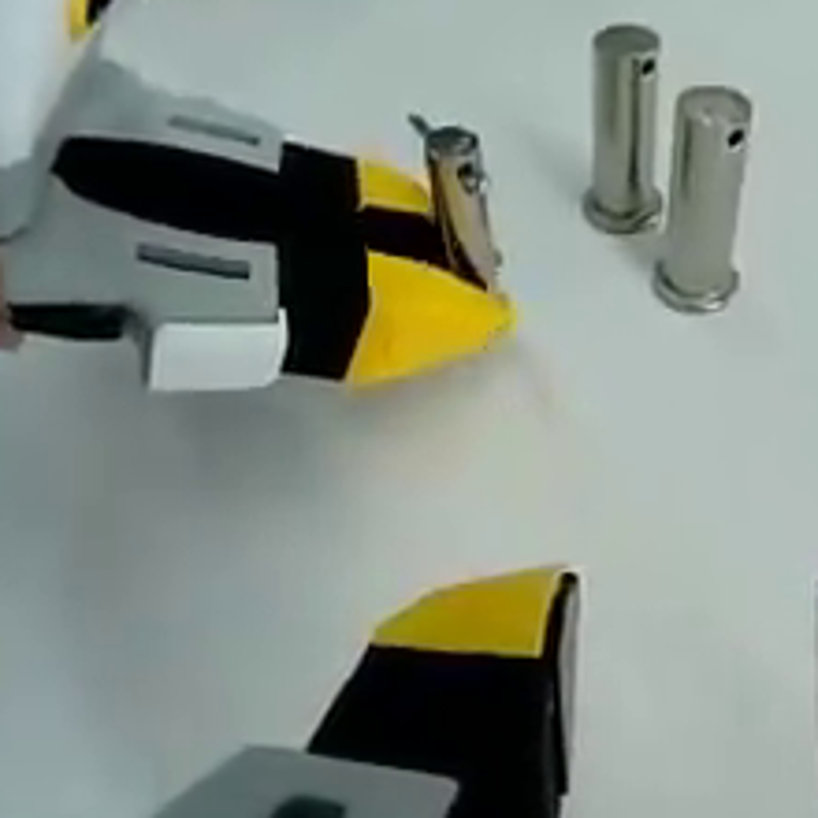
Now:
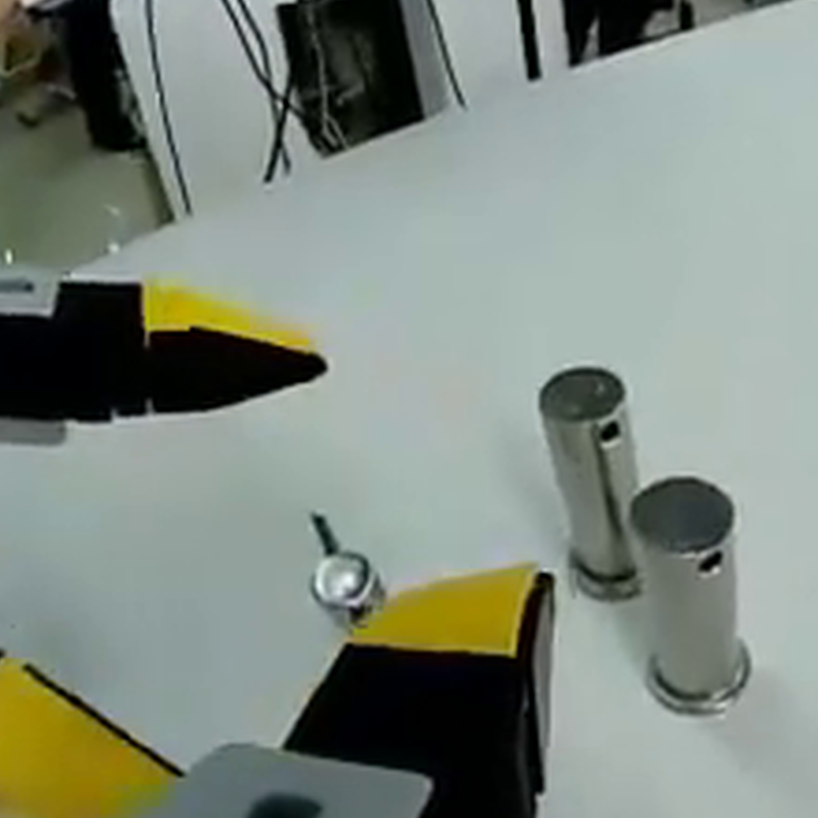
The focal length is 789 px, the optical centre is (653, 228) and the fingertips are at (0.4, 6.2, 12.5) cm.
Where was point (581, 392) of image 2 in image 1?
[624, 41]
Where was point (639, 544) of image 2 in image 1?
[660, 171]
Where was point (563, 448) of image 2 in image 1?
[604, 87]
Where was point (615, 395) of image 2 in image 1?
[651, 44]
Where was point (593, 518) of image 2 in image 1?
[618, 153]
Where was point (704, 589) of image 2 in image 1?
[718, 186]
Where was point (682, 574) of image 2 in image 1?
[704, 152]
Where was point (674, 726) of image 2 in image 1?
[675, 321]
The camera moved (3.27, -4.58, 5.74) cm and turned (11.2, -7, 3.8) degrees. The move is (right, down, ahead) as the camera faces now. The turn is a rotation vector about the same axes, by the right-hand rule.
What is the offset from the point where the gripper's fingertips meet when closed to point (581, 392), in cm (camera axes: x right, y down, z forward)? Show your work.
Match in image 1: (624, 41)
Lens distortion: small
With the camera's turn undone = (624, 41) rotated by (-11.2, 7, -3.8) degrees = (713, 198)
Disparity in y = 198 − 392 = -194 px
Pixels from centre = 198 − 228 = -30 px
Depth = (focal length × move down − pixels from centre × move ahead) ÷ disparity = (789 × (-4.58) − (-30) × 5.74) ÷ (-194) = (-3613.62 − (-172.2)) ÷ (-194) = -3441.42 ÷ (-194) = 17.7 cm
Right of the camera = (x − centre x) × depth ÷ focal length = (581 − 653) × 17.7 ÷ 789 = -1.6 cm
Down from the camera = (y − centre y) × depth ÷ focal length = (392 − 228) × 17.7 ÷ 789 = 3.7 cm
From the fingertips = (right, down, depth) − fingertips = (-1.6, 3.7, 17.7) − (0.4, 6.2, 12.5) = (-2.0, -2.5, 5.2) cm
Would closing now pinch that exact spot? no
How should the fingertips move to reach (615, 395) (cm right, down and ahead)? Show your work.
Match in image 1: (651, 44)
Lens distortion: small
With the camera's turn undone = (651, 44) rotated by (-11.2, 7, -3.8) degrees = (740, 198)
Disparity in y = 198 − 395 = -197 px
Pixels from centre = 198 − 228 = -30 px
Depth = (focal length × move down − pixels from centre × move ahead) ÷ disparity = (789 × (-4.58) − (-30) × 5.74) ÷ (-197) = (-3613.62 − (-172.2)) ÷ (-197) = -3441.42 ÷ (-197) = 17.5 cm
Right of the camera = (x − centre x) × depth ÷ focal length = (615 − 653) × 17.5 ÷ 789 = -0.8 cm
Down from the camera = (y − centre y) × depth ÷ focal length = (395 − 228) × 17.5 ÷ 789 = 3.7 cm
From the fingertips = (right, down, depth) − fingertips = (-0.8, 3.7, 17.5) − (0.4, 6.2, 12.5) = (-1.2, -2.5, 5.0) cm
Would closing now pinch that exact spot? no
